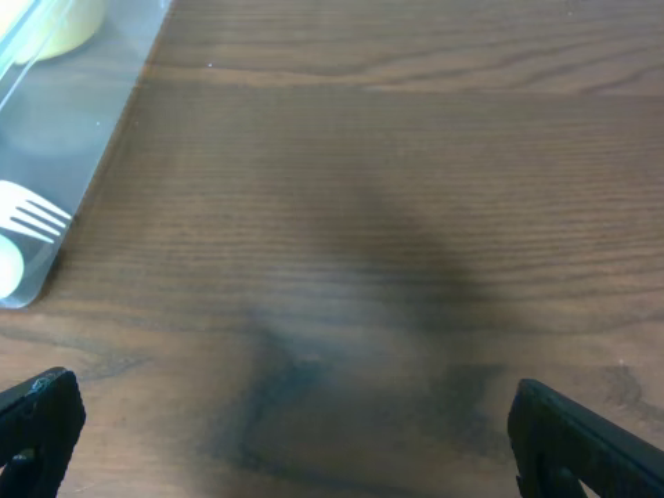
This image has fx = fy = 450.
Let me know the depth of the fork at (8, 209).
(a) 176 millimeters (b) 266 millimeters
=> (a)
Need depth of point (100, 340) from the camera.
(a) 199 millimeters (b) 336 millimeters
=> (a)
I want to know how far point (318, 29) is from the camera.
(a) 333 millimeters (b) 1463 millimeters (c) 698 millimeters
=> (a)
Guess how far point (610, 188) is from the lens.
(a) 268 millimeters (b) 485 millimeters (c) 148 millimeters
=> (a)
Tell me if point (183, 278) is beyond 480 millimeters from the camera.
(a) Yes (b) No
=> (b)
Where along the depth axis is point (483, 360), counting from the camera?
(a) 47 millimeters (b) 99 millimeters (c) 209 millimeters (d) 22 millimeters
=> (c)
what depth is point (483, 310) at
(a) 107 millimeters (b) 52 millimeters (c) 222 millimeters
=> (c)
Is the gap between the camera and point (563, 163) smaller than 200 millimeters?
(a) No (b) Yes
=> (a)
